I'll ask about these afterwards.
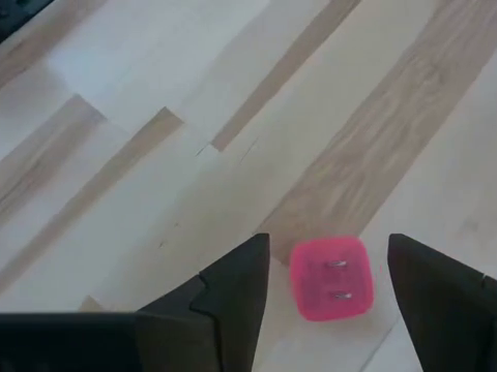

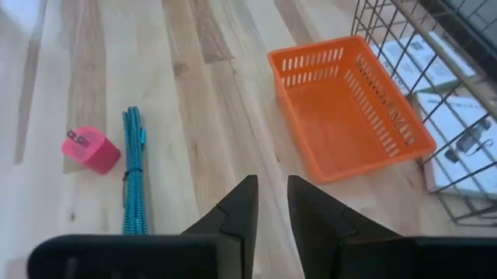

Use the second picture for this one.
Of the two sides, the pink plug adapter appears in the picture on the left.
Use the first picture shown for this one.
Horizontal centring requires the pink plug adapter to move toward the left.
